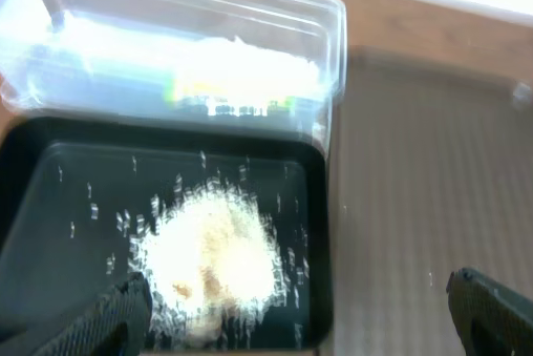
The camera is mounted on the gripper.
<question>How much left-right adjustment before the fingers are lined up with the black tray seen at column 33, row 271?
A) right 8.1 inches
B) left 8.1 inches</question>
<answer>B)</answer>
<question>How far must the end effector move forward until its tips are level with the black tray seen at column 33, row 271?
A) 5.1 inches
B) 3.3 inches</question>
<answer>A)</answer>
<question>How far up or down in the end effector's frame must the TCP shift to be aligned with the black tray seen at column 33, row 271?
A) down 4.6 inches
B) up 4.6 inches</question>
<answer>A)</answer>
